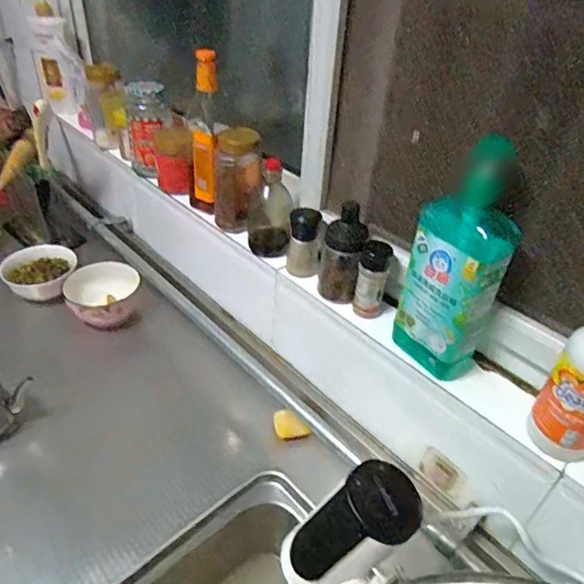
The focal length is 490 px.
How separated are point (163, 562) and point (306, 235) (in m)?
0.465

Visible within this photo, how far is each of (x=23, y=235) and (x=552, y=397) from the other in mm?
1071

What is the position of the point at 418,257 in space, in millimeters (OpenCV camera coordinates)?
(140, -38, 534)

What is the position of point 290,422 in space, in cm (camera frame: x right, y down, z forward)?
(-0.1, 20.7, 78.4)

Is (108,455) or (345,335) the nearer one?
(345,335)

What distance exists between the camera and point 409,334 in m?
0.587

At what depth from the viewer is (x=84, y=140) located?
1.102 m

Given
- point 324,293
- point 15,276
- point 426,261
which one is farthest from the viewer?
point 15,276

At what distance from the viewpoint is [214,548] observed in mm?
686

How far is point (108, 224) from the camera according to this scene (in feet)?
3.314

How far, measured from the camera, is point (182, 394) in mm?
997

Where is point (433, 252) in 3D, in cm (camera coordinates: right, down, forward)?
(15.2, -4.2, 51.6)

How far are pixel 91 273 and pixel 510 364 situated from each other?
0.764 metres

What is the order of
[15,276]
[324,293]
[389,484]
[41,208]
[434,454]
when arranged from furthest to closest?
[41,208]
[15,276]
[324,293]
[434,454]
[389,484]

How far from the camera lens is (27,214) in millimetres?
1061

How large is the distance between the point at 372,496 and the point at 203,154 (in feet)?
1.927

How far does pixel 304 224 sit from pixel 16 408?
1.637ft

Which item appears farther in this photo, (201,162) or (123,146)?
(123,146)

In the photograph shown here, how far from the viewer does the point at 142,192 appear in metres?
0.984

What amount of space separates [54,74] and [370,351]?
96.7cm

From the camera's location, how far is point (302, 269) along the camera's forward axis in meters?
0.725

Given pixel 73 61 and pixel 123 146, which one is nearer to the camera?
pixel 123 146

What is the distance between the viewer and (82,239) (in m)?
1.142
